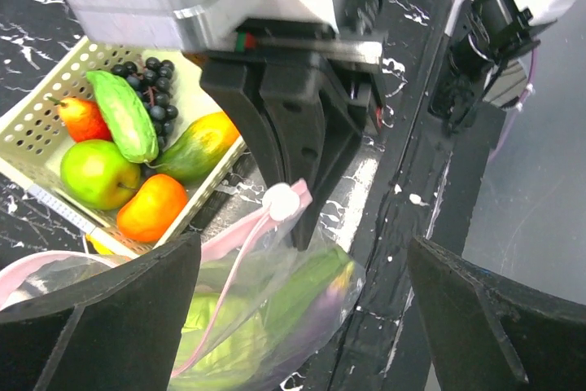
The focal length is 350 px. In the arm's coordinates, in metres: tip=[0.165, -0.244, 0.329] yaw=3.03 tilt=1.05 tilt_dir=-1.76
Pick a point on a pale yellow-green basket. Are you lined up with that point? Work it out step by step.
Pale yellow-green basket: at (26, 122)
Where the gripper would land if lowered straight down: (289, 245)
Gap right in the image ≈ -0.276 m
Gap up in the image ≈ 0.136 m
Image right, in the arm's axes = (cos(yaw), sin(yaw)) = (cos(3.03), sin(3.03)) = (-0.994, 0.111)
Image up, in the arm's axes = (-sin(yaw), cos(yaw)) = (-0.111, -0.994)
Move = gap right × image right + gap up × image up = -0.276 × (-0.994, 0.111) + 0.136 × (-0.111, -0.994) = (0.259, -0.166) m
Target = tip + move = (0.165, -0.244) + (0.259, -0.166) = (0.424, -0.410) m
Length of the move = √(0.259² + (-0.166)²) = 0.308 m
Lined up (within 0.02 m)? 0.308 ≥ 0.02, so no
